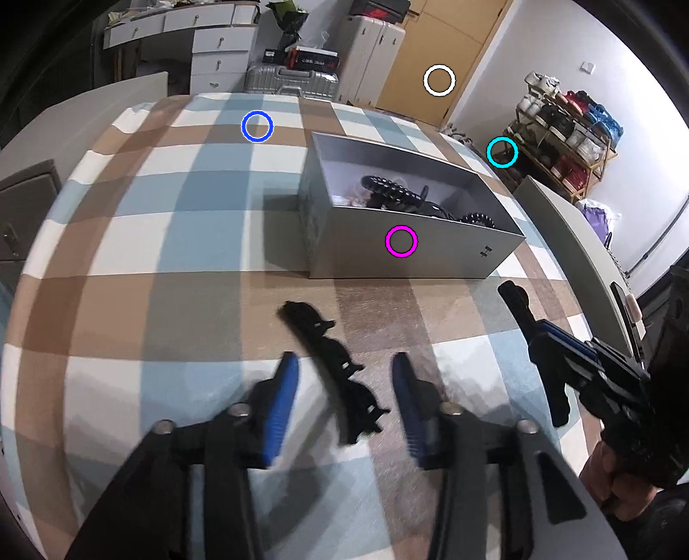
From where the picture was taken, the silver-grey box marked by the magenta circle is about 16.7 centimeters away.
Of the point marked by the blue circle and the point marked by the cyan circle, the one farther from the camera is the point marked by the cyan circle.
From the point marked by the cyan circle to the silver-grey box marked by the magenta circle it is 182.9 centimeters.
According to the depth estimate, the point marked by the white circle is 159.3 centimeters from the camera.
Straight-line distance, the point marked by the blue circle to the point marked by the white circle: 225.0 centimeters.
